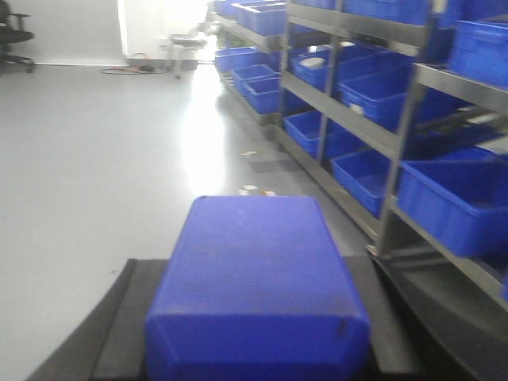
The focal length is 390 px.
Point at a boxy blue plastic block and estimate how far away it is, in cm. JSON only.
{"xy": [256, 302], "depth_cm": 7.9}
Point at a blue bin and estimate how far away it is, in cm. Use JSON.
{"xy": [360, 171], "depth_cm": 201.8}
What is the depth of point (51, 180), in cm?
226.2
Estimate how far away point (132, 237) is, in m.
1.835
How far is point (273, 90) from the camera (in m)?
2.981
